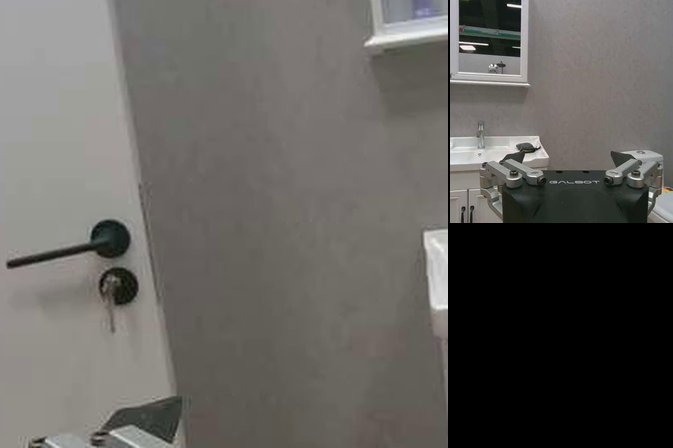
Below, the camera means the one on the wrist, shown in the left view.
1. How far does the point at [410, 259] lie from the point of view of this shot?
130.0cm
2. The point at [87, 383]: less than 170cm from camera?
yes
3. Compare the point at [199, 56] with the point at [19, 241]: which one is closer to the camera?
the point at [19, 241]
